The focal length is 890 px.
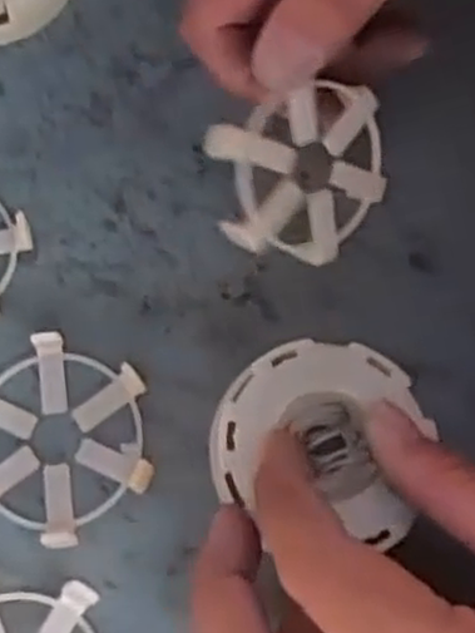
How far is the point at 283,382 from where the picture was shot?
0.914ft

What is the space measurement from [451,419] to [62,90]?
176mm

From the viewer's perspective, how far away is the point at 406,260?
1.025 feet

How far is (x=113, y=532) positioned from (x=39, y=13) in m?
0.186

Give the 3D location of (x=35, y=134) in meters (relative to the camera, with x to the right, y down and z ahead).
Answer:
(-0.073, -0.066, 0.316)

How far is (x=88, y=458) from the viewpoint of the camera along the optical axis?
28.6cm

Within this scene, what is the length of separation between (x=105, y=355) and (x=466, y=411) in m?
0.118

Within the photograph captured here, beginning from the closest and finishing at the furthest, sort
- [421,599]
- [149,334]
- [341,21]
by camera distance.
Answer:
[421,599], [341,21], [149,334]

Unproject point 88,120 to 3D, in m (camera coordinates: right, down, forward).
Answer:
(-0.054, -0.071, 0.318)

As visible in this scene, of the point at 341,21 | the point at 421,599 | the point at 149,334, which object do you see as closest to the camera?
the point at 421,599

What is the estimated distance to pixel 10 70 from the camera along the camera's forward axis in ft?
1.054

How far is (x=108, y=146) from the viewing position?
31.5 cm

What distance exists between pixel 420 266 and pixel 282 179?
64mm

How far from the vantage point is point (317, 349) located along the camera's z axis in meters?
0.281

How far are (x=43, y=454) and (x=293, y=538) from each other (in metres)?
0.093

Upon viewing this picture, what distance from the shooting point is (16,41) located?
324 mm

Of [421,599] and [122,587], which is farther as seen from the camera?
[122,587]

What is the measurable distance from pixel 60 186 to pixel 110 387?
2.95 inches

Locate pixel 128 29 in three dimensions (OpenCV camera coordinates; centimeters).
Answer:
(-4.1, -10.8, 32.5)

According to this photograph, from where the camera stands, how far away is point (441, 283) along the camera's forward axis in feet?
1.032

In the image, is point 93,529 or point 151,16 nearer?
point 93,529

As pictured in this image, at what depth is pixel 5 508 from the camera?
28.1cm

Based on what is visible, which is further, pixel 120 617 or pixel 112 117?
pixel 112 117
